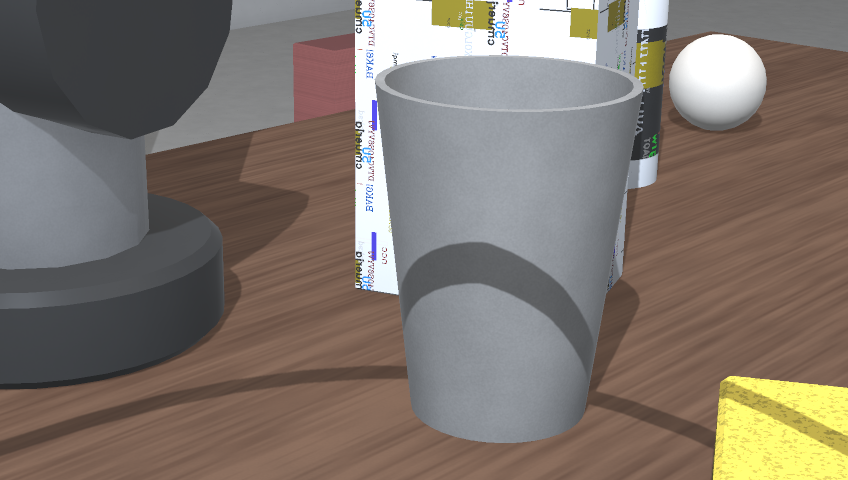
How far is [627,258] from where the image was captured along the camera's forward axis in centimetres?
61.5

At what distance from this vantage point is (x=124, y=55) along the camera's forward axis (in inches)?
18.35

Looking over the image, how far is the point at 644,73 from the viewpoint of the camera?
2.299 feet

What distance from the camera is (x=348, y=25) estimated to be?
4689mm

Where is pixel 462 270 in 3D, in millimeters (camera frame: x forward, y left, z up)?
(422, -12, -9)

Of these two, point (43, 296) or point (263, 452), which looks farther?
point (43, 296)

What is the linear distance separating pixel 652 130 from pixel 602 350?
0.745 feet

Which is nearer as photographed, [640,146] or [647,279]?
[647,279]

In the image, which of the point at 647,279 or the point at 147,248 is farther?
the point at 647,279

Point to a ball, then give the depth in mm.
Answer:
(717, 82), 805 mm

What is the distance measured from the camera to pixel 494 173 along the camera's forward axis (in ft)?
1.330

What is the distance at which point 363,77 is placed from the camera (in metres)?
0.544

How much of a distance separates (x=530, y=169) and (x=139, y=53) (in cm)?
15.0

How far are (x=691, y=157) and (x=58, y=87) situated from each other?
42.8 centimetres

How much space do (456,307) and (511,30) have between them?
13.3 cm

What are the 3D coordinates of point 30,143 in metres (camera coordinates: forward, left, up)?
(0.475, 0.134, 0.033)

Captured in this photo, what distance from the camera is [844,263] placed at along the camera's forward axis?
0.613 metres

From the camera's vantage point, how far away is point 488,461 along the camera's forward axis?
43.2 centimetres
